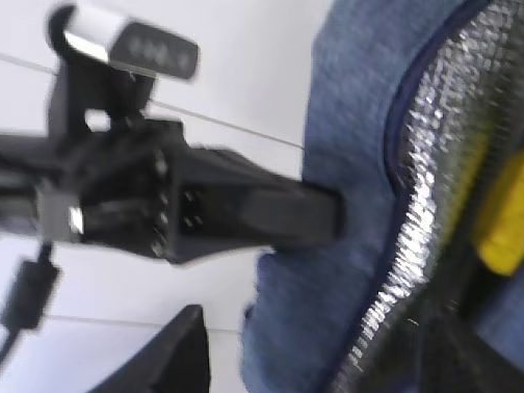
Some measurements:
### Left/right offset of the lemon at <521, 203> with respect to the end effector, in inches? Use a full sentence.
Centering the tool tip on the lemon at <521, 203> calls for a sideways translation of 3.4 inches to the right.

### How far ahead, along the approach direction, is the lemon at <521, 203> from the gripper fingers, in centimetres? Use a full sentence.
Moving straight along its axis, the tool tip reaches the level of the lemon at <521, 203> after 8.9 centimetres.

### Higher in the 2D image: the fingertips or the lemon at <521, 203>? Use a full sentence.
The lemon at <521, 203> is higher in the 2D image.

